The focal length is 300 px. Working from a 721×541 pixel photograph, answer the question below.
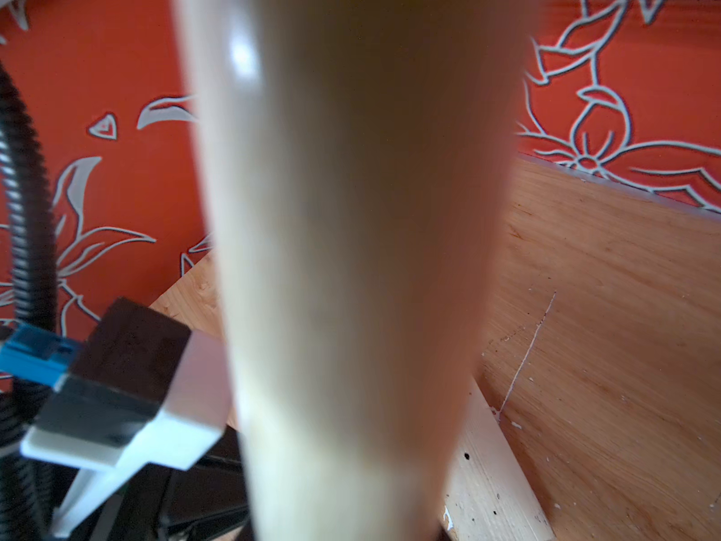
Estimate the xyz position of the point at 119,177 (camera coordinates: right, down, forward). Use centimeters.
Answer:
(-41.1, -14.8, 48.6)

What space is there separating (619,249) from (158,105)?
2.361 feet

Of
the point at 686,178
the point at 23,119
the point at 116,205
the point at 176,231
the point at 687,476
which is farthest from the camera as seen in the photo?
the point at 176,231

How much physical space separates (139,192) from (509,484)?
674 mm

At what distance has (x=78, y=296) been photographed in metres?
0.524

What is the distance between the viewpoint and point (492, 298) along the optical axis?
1.413ft

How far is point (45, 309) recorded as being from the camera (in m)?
0.092

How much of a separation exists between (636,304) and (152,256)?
0.782 meters

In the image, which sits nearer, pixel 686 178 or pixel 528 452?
pixel 528 452

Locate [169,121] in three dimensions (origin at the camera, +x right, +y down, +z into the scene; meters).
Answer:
(-0.333, -0.241, 0.501)

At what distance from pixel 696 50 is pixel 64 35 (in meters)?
0.762

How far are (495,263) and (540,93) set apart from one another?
265 millimetres

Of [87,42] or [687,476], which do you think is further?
[87,42]

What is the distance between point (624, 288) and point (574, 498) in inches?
9.38

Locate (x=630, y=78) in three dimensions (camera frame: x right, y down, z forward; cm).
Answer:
(34.0, -22.6, 40.0)

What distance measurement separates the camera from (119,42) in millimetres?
412

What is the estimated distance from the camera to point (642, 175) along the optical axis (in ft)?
1.524

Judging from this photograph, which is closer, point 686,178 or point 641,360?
point 641,360

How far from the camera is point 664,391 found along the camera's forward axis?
340 millimetres

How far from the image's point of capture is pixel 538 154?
0.552m

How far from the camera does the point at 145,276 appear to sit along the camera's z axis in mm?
597

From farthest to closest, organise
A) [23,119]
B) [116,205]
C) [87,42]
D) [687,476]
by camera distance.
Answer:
1. [116,205]
2. [87,42]
3. [687,476]
4. [23,119]

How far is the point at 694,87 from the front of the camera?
1.211 ft
